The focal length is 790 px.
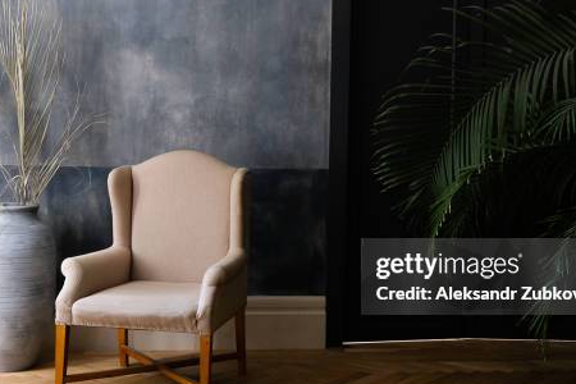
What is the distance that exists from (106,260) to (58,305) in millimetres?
321

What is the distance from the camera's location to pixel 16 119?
3644mm

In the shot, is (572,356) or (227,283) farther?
(572,356)

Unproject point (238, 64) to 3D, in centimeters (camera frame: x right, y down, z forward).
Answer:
(-23, -60, 373)

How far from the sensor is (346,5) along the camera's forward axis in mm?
3752

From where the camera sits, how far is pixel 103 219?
3722 millimetres

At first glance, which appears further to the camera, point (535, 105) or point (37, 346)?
point (37, 346)

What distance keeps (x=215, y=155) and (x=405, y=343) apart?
131cm

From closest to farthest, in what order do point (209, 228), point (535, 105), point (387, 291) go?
point (535, 105)
point (209, 228)
point (387, 291)

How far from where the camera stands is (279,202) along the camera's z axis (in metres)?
3.80

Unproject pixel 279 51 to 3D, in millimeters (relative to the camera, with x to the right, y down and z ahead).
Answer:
(-40, -666, 3740)

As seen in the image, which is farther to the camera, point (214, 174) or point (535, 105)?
point (214, 174)

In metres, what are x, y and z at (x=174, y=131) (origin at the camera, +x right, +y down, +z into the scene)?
(-0.53, -0.29, 3.72)

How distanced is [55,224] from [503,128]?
2105 mm

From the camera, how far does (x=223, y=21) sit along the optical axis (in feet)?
12.2

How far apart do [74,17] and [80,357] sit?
157 centimetres

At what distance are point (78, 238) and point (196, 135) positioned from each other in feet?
2.43

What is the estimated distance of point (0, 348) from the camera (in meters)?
3.31

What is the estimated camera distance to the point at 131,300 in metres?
2.92

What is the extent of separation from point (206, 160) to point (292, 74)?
0.67 meters

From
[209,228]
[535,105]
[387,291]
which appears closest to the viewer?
[535,105]

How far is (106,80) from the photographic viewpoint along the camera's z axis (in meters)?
3.68

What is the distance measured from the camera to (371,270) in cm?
395
